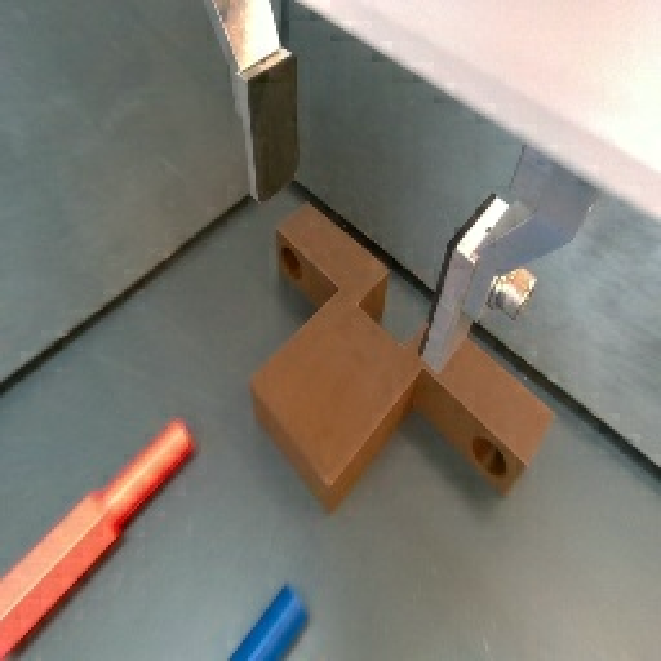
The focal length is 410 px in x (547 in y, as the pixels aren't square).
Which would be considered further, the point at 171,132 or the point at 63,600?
the point at 171,132

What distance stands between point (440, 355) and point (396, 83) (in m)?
0.202

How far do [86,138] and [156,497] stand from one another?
0.176 meters

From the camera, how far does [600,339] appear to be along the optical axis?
0.225 meters

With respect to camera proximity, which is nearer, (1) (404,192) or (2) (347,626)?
(2) (347,626)

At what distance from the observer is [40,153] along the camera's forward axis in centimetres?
24.1

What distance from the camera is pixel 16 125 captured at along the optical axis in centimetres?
23.5

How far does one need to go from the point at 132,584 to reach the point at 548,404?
236mm

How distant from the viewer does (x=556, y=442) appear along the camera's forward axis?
8.89 inches

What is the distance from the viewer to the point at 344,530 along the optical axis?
0.201 m

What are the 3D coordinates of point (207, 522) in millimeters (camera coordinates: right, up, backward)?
(-58, -72, -203)

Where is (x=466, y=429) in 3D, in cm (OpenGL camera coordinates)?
(7.4, -3.8, -20.9)

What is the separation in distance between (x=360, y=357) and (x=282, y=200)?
154mm

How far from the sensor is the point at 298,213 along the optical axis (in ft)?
0.897

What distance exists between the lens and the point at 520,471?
192 millimetres

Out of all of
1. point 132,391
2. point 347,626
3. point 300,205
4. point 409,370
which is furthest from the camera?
point 300,205

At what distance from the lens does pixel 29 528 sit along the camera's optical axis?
0.200 metres

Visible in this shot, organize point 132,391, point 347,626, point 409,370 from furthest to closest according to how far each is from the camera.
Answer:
point 132,391
point 409,370
point 347,626

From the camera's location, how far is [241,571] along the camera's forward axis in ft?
0.628

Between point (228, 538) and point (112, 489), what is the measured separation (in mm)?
58

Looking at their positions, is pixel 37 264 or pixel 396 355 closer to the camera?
pixel 396 355

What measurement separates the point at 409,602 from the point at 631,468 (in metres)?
0.138

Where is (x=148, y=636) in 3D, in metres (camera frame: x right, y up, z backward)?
(-0.077, -0.101, -0.178)
